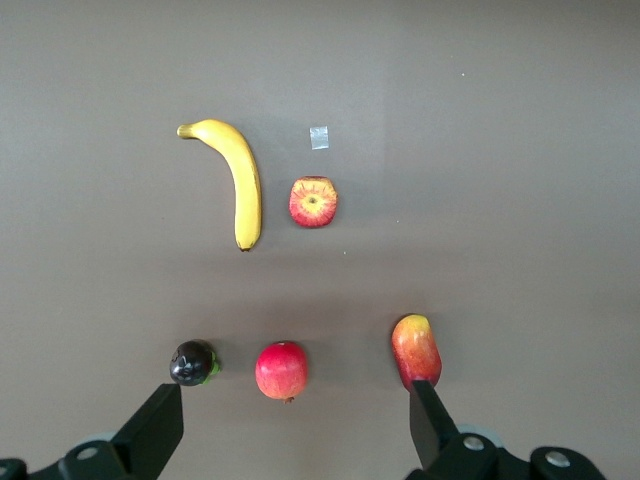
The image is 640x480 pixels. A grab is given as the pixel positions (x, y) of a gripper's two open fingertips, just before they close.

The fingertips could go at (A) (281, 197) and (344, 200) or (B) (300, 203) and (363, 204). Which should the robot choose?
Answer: A

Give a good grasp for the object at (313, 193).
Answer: [[283, 201], [342, 201]]

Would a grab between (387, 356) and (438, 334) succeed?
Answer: Yes

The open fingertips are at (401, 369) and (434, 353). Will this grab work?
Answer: No

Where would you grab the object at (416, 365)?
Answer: [[387, 355], [441, 341]]

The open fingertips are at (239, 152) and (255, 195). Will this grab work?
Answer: No

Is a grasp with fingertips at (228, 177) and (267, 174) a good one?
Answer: Yes

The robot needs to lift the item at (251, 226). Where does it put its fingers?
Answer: [[229, 182], [265, 164]]

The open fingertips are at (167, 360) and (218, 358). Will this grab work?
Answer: Yes

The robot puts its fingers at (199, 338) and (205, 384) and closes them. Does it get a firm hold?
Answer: Yes

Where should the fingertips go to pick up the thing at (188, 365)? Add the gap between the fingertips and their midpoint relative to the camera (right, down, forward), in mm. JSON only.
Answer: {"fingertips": [[170, 347], [218, 376]], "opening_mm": 82, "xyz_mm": [-190, 173, 569]}

